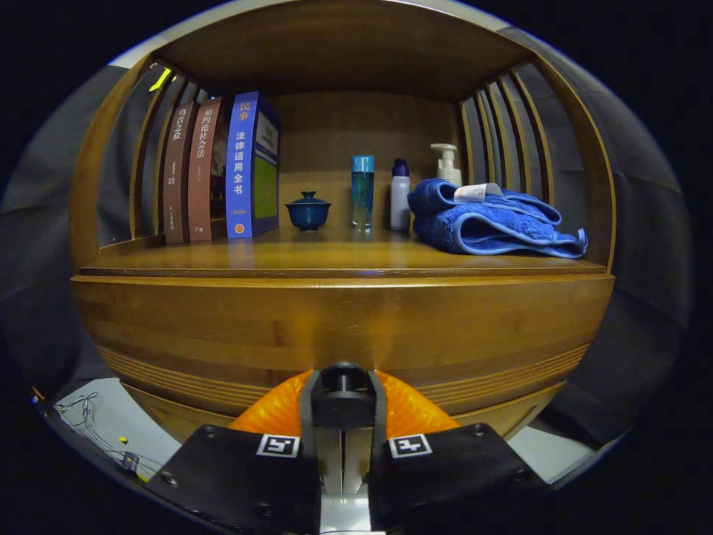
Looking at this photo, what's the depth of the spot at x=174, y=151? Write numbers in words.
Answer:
Twenty-four centimetres.
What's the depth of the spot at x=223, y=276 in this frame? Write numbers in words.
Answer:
Thirteen centimetres.
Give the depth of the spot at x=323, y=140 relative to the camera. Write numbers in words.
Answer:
Forty-three centimetres.
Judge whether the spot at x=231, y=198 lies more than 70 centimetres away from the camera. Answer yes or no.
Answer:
No.
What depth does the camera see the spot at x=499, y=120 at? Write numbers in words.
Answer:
Twenty-nine centimetres.
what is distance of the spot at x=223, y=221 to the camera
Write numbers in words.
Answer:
Thirty-four centimetres.
